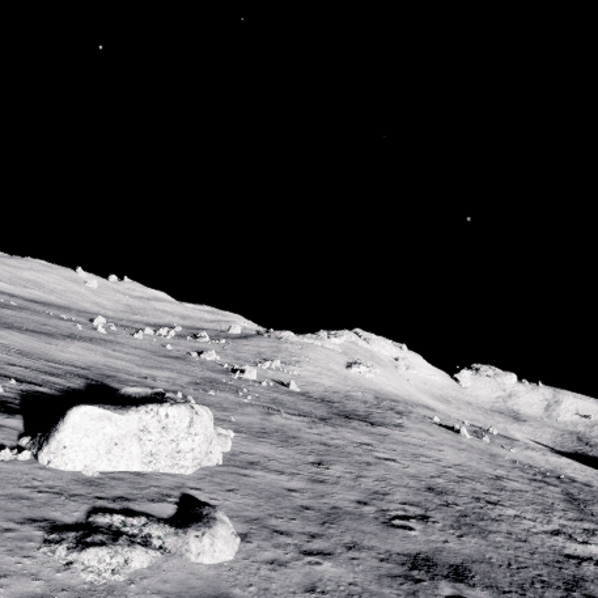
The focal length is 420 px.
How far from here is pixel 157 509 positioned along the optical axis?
9957 mm

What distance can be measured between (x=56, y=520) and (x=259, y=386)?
37.6 metres

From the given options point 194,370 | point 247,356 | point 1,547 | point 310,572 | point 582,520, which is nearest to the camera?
point 1,547

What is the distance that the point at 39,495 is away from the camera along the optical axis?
8848 millimetres

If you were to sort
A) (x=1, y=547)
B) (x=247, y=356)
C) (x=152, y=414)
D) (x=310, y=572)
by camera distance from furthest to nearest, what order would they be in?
1. (x=247, y=356)
2. (x=152, y=414)
3. (x=310, y=572)
4. (x=1, y=547)

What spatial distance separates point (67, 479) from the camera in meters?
10.0

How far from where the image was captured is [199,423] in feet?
43.9

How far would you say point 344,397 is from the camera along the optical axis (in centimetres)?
5936

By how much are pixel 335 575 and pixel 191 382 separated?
26229 millimetres

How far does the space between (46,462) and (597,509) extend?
3485 cm

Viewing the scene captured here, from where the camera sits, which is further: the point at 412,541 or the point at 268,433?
the point at 268,433

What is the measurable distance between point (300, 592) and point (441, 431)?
50280 mm

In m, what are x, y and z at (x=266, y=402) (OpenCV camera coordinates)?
(-2.84, 9.08, 34.99)

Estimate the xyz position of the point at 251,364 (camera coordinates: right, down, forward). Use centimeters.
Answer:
(-749, 1078, 6484)

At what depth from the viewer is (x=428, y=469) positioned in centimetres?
2616

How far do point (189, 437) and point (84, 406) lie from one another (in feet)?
11.5

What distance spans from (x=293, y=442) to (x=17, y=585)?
60.1 ft

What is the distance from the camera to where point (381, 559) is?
11.3 meters

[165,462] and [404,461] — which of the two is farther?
[404,461]

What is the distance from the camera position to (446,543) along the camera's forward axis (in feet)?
47.1

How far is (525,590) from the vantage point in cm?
1217

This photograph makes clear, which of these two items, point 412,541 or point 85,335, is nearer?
point 412,541

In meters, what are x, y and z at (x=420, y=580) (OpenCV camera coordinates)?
(3.24, 7.57, 10.69)
